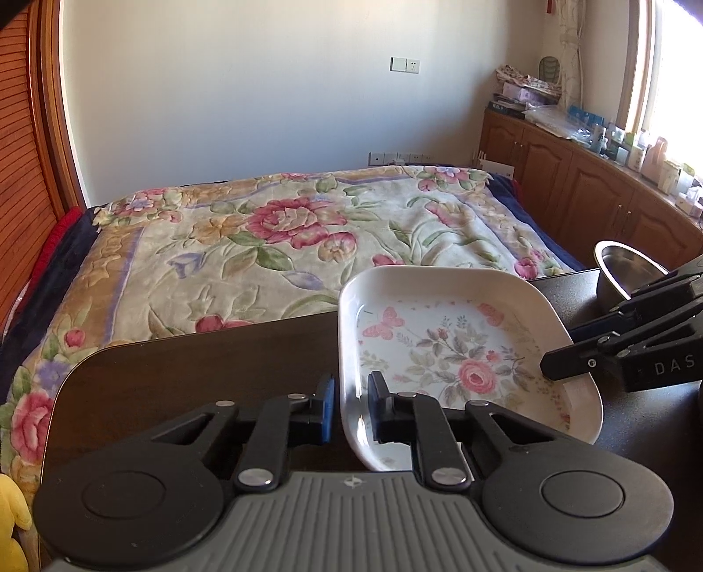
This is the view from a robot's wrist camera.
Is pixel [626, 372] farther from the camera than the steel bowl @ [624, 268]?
Nope.
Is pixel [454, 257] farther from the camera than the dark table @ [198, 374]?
Yep.
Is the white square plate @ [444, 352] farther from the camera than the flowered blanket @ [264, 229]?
Nope.
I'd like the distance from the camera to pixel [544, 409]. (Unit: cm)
16.3 centimetres.
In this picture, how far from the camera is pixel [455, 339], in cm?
20.2 centimetres.
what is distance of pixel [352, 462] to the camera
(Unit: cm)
14.4 centimetres.
